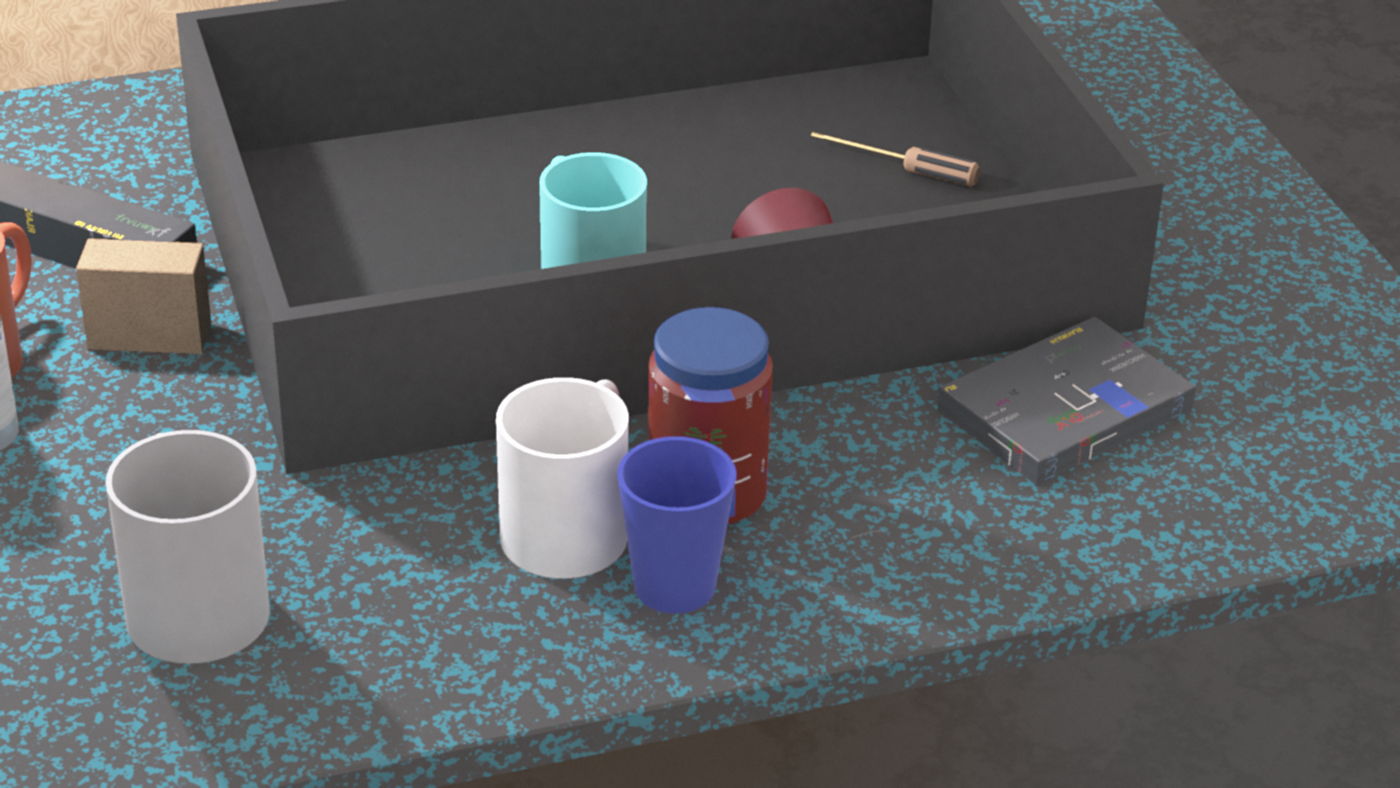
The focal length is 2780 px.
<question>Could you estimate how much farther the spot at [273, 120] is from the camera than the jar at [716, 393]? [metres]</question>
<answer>0.39m</answer>
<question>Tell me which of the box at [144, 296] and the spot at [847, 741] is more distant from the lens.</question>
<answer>the spot at [847, 741]</answer>
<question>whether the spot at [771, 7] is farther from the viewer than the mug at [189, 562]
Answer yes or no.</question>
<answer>yes</answer>
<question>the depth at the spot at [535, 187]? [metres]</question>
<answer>2.05m</answer>
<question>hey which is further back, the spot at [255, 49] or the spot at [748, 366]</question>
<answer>the spot at [255, 49]</answer>
